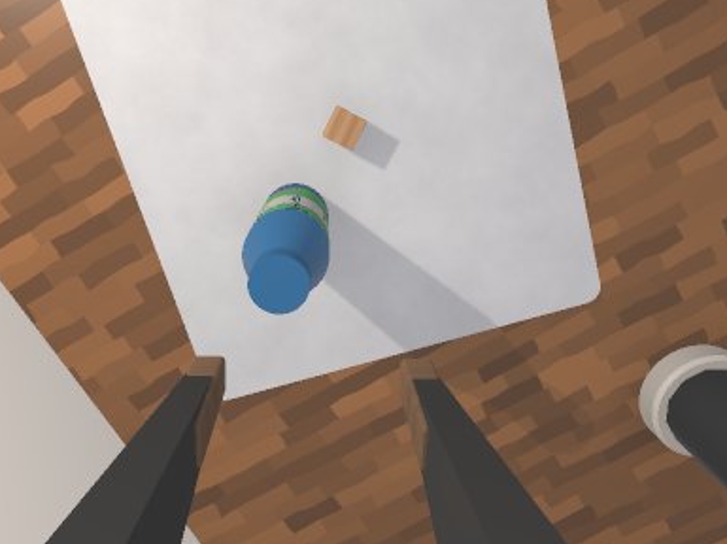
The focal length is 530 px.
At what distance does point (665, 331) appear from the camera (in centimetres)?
44.6

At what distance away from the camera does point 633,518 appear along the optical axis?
19.84 inches

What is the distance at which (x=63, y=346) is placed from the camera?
0.41 meters

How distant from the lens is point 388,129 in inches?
14.79

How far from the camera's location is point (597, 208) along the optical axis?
1.338 ft

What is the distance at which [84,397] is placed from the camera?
2.459ft

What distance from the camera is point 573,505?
49.5 cm

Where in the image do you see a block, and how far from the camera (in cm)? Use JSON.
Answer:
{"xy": [344, 127], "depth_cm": 35.1}

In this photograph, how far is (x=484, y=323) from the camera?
0.43m

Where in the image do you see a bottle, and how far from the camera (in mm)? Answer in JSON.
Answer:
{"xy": [287, 238], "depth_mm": 270}

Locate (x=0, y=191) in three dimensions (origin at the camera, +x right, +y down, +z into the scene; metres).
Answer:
(-0.271, -0.061, 0.369)
